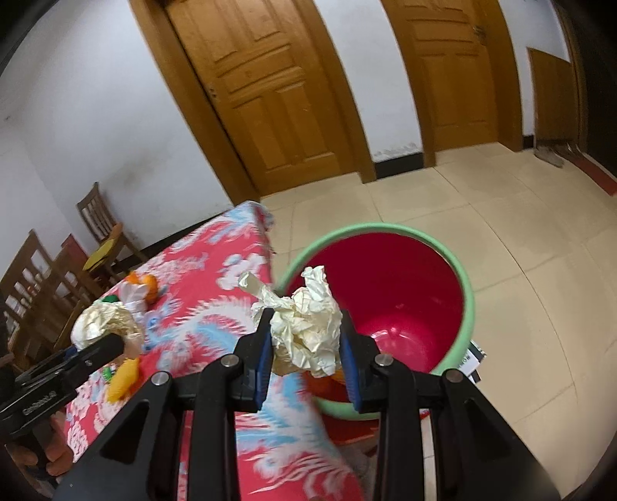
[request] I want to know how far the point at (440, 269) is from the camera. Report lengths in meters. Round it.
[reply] It's about 0.26m away.
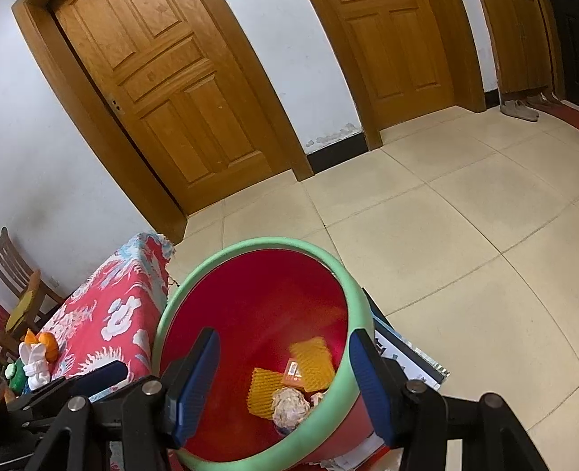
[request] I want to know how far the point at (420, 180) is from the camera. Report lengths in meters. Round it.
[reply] It's about 1.12m away.
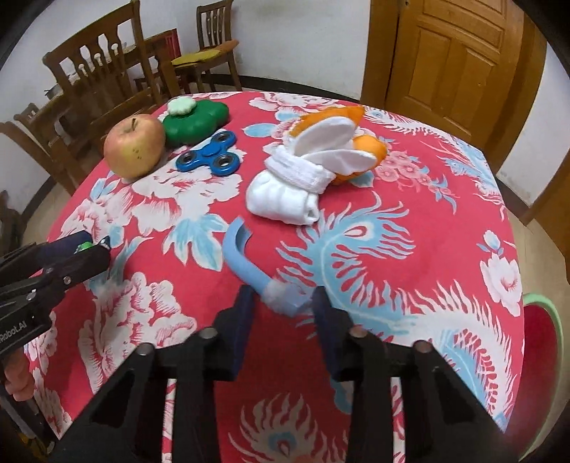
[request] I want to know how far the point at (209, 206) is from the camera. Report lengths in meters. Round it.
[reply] It's about 0.17m away.
